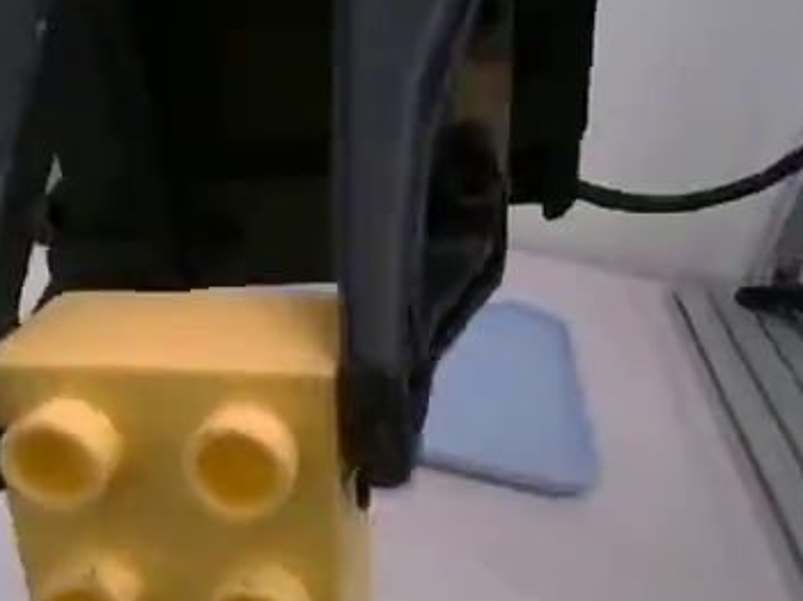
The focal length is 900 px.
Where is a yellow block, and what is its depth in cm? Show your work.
Location: (189, 524)
Edges: (9, 500), (351, 495)
Span in the image = sqrt((351 - 9)^2 + (500 - 495)^2) = 342 px
Real span: about 3.1 cm
Depth = focal length * real span / span in the image = 900 * 3.1 / 342 = 8.2 cm
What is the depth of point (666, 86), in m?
0.855
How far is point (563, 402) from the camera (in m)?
0.673
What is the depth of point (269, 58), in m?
0.130
